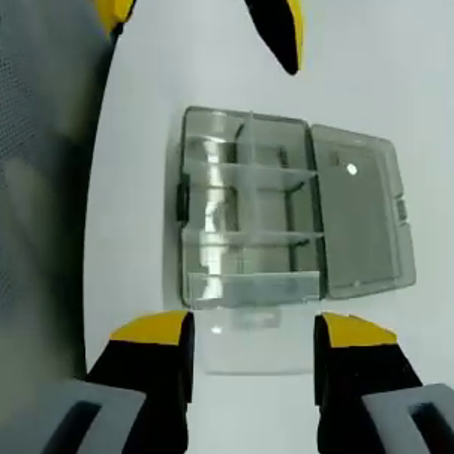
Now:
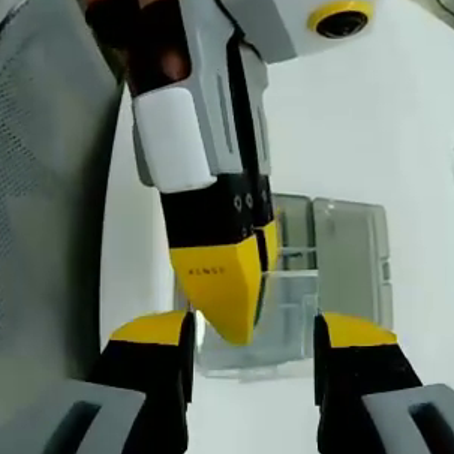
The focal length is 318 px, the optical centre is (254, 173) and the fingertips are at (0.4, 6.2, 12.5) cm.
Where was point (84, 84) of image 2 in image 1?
[76, 30]
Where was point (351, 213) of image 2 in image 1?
[356, 149]
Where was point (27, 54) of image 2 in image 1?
out of view
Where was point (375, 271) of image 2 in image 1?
[389, 210]
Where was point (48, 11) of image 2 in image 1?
out of view
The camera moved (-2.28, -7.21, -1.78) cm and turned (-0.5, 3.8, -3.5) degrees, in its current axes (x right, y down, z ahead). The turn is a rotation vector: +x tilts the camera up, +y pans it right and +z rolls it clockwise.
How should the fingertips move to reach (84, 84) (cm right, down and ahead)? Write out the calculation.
Match in image 1: (76, 30)
Lens distortion: too large to triangulate
Depth by eye ≈ 25.8 cm
Right of the camera ≈ -15.8 cm
Down from the camera ≈ -8.3 cm
From the fingertips = (right, down, depth) - fingertips = (-15.8, -8.3, 25.8) - (0.4, 6.2, 12.5) = (-16.2, -14.5, 13.3) cm
Would closing now pinch that exact spot? no
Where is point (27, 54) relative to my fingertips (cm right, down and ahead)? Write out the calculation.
Match in image 1: out of view, so can't triangulate
Depth by eye ≈ 17.5 cm
Right of the camera ≈ -16.4 cm
Down from the camera ≈ -8.6 cm
From the fingertips = (right, down, depth) - fingertips = (-16.4, -8.6, 17.5) - (0.4, 6.2, 12.5) = (-16.8, -14.8, 5.0) cm
Would closing now pinch that exact spot? no
